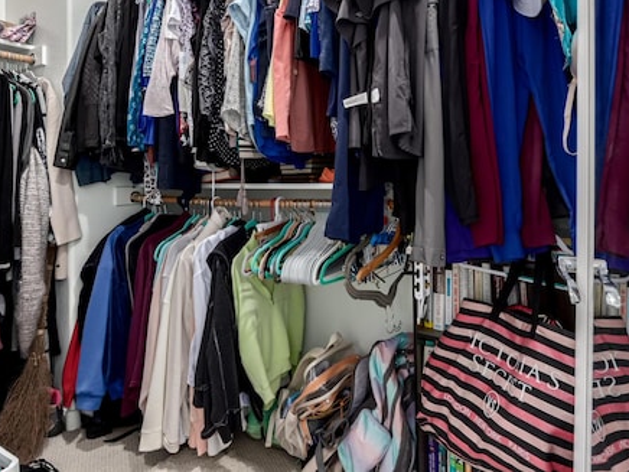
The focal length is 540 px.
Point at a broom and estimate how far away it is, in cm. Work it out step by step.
Position in the image: (28, 397)
Endpoints: (19, 458), (51, 253)
Apparent size = √((51 − 19)² + (458 − 253)²) = 207 px
True size ≈ 80.3 cm
Depth = focal length × true size / apparent size = 540 × 80.3 / 207 = 209.5 cm
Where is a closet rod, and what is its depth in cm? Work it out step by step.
Position in the image: (247, 202)
Endpoints: (130, 198), (331, 205)
Apparent size = √((331 − 130)² + (205 − 198)²) = 201 px
True size ≈ 77.3 cm
Depth = focal length × true size / apparent size = 540 × 77.3 / 201 = 207.7 cm
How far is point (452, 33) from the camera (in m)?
1.40
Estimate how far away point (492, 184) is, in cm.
137.7
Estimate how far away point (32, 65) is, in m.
2.46
